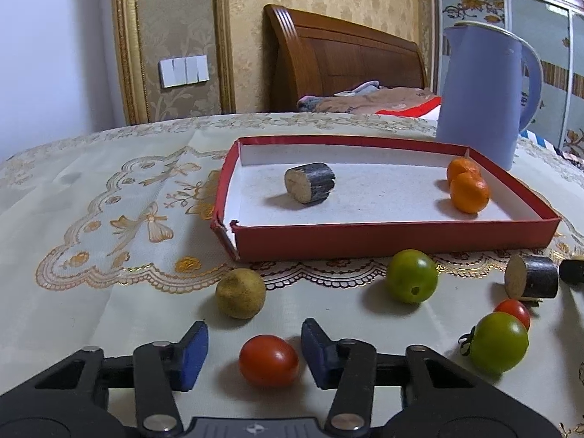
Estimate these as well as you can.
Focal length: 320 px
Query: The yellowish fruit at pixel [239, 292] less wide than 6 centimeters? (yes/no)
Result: yes
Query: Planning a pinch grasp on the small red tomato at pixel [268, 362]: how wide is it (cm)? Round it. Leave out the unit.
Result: 3
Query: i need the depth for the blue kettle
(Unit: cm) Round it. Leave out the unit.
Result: 36
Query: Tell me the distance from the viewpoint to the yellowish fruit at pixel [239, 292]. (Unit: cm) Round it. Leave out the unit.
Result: 17
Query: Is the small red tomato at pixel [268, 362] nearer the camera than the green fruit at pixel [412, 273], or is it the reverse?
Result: small red tomato
